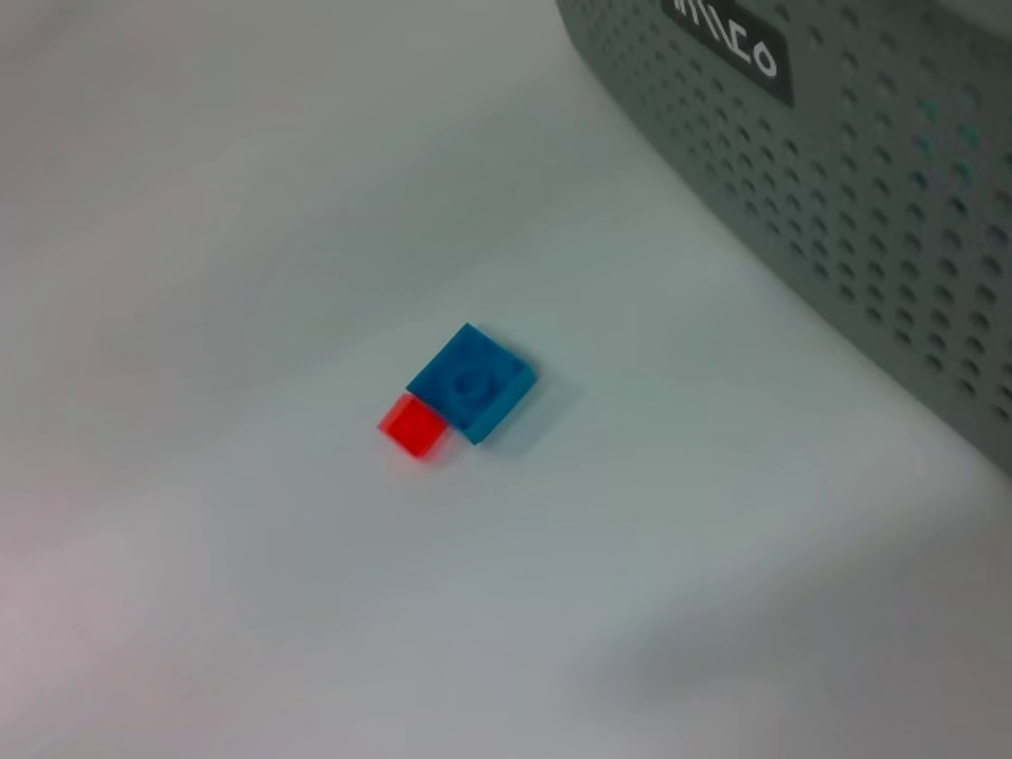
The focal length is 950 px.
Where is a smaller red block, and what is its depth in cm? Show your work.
Pixel: (415, 424)
Opposite edges: (392, 408), (435, 445)
Size in pixels = √((435 - 392)² + (445 - 408)²) = 57 px
Real size ≈ 1.9 cm
Distance = focal length · real size / size in pixels = 950 · 1.9 / 57 = 31.7 cm
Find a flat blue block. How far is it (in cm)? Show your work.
Pixel: (472, 381)
Opposite edges: (442, 420), (502, 347)
Size in pixels = √((502 - 442)² + (420 - 347)²) = 94 px
Real size ≈ 3.3 cm
Distance = focal length · real size / size in pixels = 950 · 3.3 / 94 = 33.4 cm
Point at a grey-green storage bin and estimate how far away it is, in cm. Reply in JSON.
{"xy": [886, 207], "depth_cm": 21.9}
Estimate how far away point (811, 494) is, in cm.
28.0
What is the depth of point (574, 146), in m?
0.375
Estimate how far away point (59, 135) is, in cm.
48.9
